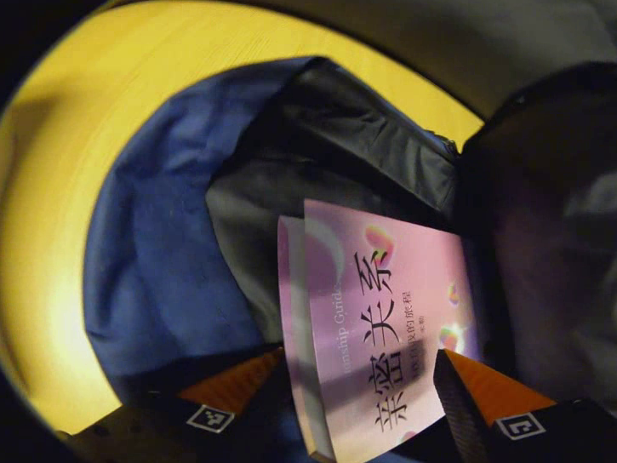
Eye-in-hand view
Farther one, the point at <462, 382> or the point at <410, 56>?
A. the point at <462, 382> B. the point at <410, 56>
Answer: B.
How far is the point at <249, 385> from me, looking through this camera?
A. 20.2 centimeters B. 9.0 centimeters C. 13.5 centimeters D. 30.2 centimeters
Answer: B.
i need the depth for the point at <240, 412>
A. 13.9 centimeters B. 9.8 centimeters C. 6.9 centimeters D. 4.8 centimeters
Answer: C.
Depth-wise, which is further back, the point at <249, 385> or the point at <237, 60>?
A. the point at <249, 385> B. the point at <237, 60>
Answer: B.
If I drew a straight line from the point at <462, 382> to the point at <249, 385>, how long would it be?
A. 2.7 centimeters B. 4.8 centimeters C. 8.6 centimeters
Answer: C.
How much distance separates the camera from the point at <505, 389>?
A. 4.7 centimeters B. 3.4 centimeters C. 6.6 centimeters D. 2.4 centimeters
Answer: C.
Give me the direct distance from the point at <240, 412> to the point at <410, 56>.
A. 41.8 centimeters B. 138.2 centimeters C. 76.0 centimeters D. 23.0 centimeters
Answer: A.
